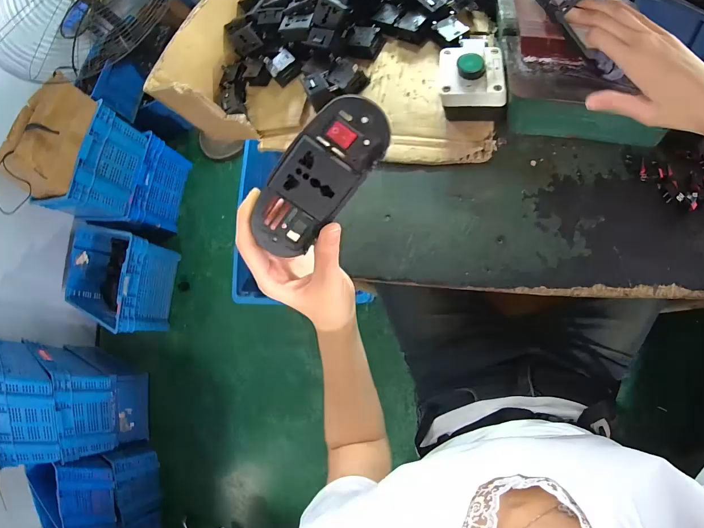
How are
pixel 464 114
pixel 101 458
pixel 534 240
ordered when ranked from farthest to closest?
pixel 101 458
pixel 464 114
pixel 534 240

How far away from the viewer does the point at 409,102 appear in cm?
36.4

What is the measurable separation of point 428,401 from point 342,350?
0.743 ft

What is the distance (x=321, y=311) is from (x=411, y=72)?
0.303m

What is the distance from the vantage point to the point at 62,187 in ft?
2.817

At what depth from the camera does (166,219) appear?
1.316m

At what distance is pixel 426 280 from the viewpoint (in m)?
0.333

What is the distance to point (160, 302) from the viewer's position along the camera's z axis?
1294 mm

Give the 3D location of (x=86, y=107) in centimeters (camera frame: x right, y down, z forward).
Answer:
(-92.8, -51.2, 85.2)

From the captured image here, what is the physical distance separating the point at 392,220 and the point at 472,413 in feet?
0.846

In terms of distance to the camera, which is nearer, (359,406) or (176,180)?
(359,406)

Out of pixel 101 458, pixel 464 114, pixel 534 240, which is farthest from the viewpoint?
pixel 101 458

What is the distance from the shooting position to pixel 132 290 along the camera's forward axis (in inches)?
46.07

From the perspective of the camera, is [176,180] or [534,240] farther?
[176,180]

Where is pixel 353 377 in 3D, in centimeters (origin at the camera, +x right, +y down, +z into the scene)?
(0.1, 11.0, 32.5)

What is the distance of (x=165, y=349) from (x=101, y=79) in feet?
4.015

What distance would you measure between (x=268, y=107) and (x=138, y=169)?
1.072m

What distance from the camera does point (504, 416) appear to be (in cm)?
35.9

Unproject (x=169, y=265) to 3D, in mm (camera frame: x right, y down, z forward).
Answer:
(-756, 20, 1311)

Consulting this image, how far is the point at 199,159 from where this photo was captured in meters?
1.435

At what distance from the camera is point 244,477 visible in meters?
1.145

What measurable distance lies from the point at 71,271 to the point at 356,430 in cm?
167.0
